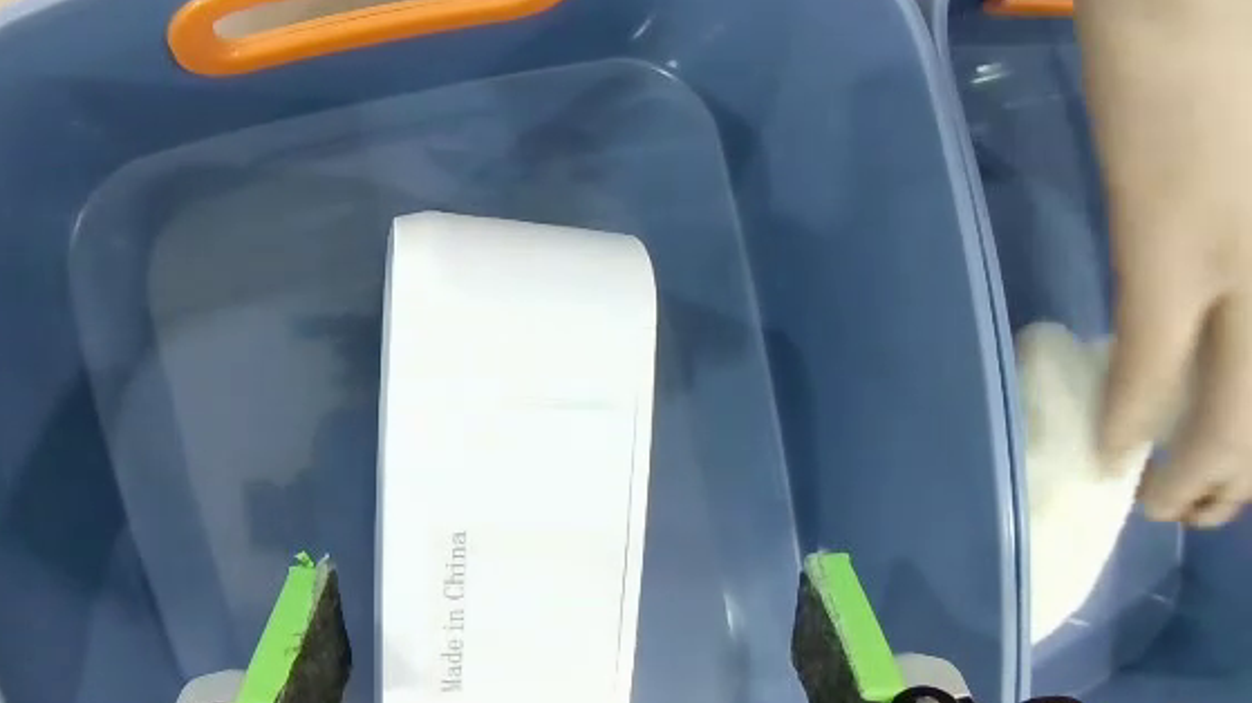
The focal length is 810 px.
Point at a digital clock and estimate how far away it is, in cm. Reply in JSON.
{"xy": [516, 480], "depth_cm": 13.5}
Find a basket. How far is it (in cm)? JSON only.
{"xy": [23, 301], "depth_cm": 16.0}
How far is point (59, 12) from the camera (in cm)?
11.2
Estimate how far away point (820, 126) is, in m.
0.177
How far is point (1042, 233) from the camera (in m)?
0.248
